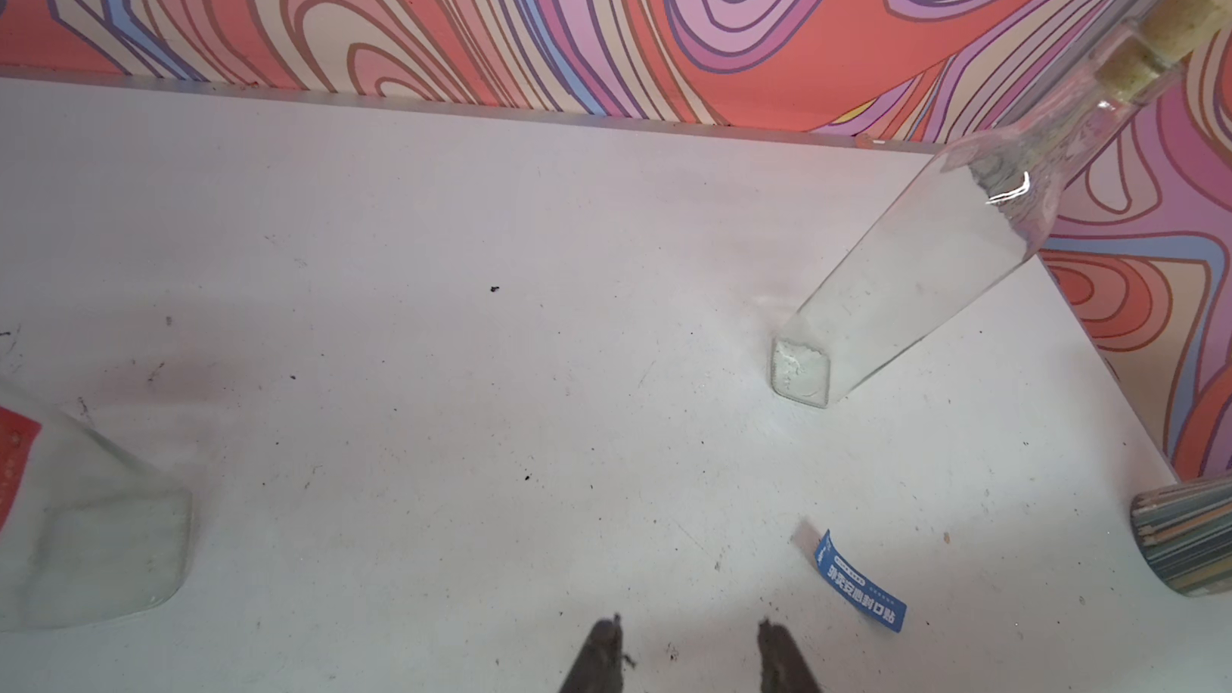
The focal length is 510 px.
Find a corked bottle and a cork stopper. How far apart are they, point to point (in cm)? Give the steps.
Corked bottle: at (965, 226), depth ~ 24.4 cm
Cork stopper: at (1197, 8), depth ~ 17.2 cm
Difference across the image ~ 6.4 cm
Depth difference = 24.4 - 17.2 = 7.2 cm
Straight-line distance = sqrt(difference across the image**2 + depth difference**2) = sqrt(6.4**2 + 7.2**2) = 9.6 cm
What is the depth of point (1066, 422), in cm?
48.3
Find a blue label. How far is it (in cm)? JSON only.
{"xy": [870, 598], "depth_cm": 33.3}
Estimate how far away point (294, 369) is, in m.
0.284
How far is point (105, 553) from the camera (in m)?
0.225
